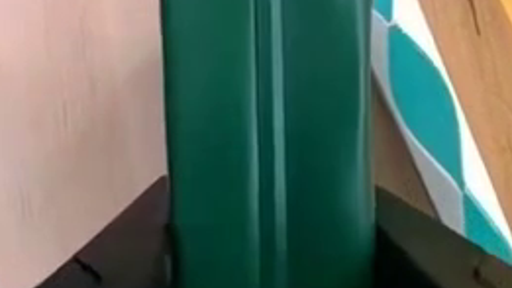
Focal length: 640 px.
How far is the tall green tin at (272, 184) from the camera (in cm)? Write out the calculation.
True size ≈ 2.5 cm
Opposite edges: (171, 186), (371, 184)
Apparent size = sqrt((371 - 171)^2 + (186 - 184)^2) = 200 px
Depth = focal length * true size / apparent size = 640 * 2.5 / 200 = 8.0 cm
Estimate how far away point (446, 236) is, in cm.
8.0
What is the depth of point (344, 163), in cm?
7.9
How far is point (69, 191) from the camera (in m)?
0.150
